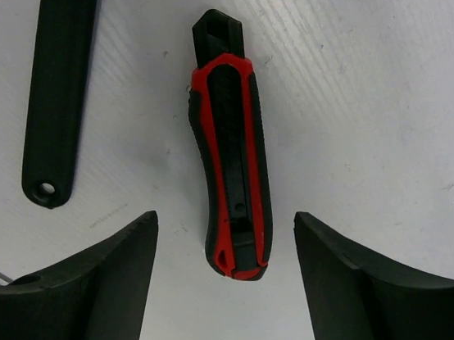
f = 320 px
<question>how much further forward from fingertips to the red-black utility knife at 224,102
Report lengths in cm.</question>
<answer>Something like 3.2 centimetres.</answer>
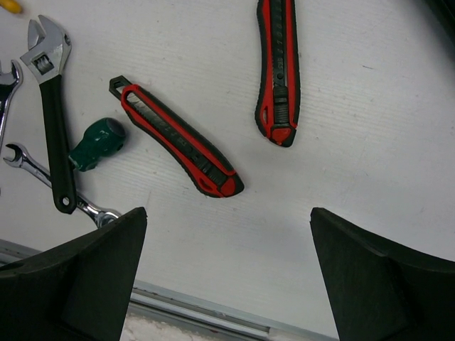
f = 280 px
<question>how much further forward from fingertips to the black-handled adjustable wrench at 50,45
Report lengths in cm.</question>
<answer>Something like 18.5 centimetres.</answer>
